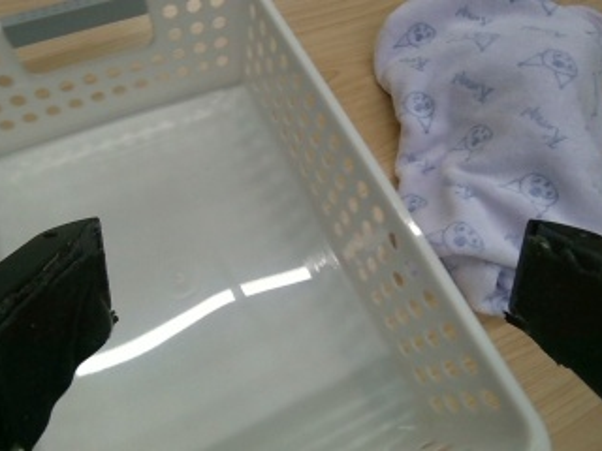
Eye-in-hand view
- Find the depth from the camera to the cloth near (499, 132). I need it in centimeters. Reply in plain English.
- The camera is 24.8 cm from the cloth near (499, 132).
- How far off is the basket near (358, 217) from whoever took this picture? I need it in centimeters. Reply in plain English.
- 21.9 cm or so.
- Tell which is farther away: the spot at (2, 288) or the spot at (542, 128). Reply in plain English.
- I think the spot at (542, 128).
